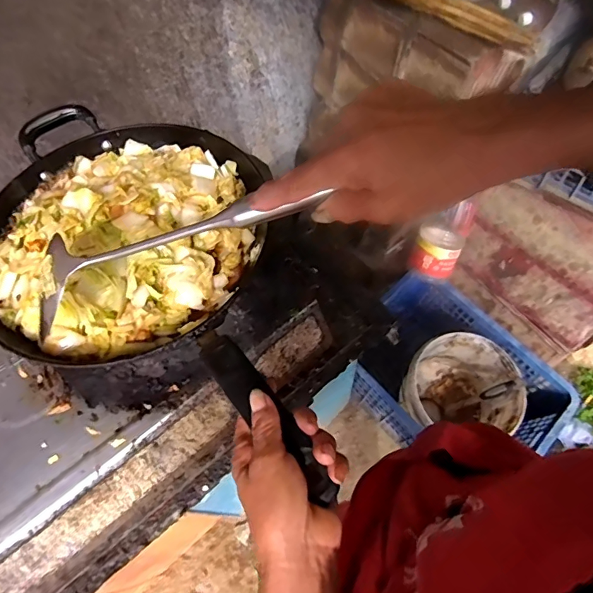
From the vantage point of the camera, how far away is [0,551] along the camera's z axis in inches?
20.17

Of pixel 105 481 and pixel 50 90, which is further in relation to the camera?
pixel 50 90

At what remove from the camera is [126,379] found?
1.903 ft

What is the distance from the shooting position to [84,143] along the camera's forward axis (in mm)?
596

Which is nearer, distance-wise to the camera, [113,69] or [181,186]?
[181,186]

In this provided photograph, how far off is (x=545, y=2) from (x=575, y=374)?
1.017 m

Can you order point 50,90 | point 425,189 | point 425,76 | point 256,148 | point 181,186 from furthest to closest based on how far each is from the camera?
point 256,148, point 425,76, point 50,90, point 181,186, point 425,189

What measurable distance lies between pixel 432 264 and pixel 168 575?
1.012 m

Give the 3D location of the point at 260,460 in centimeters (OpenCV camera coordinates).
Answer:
(-2.5, 10.9, 32.3)

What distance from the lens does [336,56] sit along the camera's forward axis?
100.7 cm

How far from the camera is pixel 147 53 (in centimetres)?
80.1

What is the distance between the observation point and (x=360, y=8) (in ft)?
2.888

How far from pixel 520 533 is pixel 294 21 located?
105.7 cm

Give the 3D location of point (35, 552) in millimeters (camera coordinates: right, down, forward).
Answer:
(-288, 275, 531)

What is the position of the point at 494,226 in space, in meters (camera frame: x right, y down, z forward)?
(0.500, -0.184, 1.100)

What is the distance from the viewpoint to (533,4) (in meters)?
0.856

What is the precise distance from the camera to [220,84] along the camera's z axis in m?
0.953

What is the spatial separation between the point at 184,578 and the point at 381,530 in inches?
37.19

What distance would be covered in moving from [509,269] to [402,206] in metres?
0.998

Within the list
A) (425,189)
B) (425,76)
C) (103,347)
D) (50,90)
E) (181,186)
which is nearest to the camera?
(425,189)

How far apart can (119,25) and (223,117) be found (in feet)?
1.075

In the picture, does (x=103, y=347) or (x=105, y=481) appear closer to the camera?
(x=103, y=347)

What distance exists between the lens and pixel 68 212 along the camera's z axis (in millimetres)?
525
